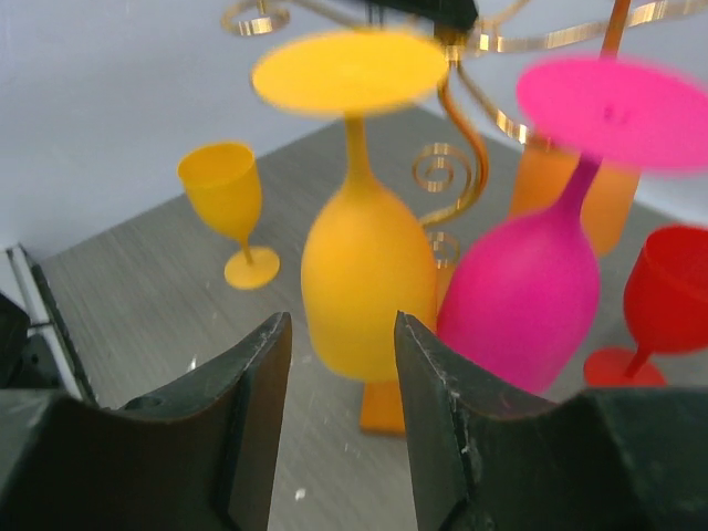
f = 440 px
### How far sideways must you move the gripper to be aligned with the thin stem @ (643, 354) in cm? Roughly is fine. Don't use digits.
twenty-seven centimetres right

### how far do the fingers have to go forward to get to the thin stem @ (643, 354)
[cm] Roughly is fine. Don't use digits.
eleven centimetres

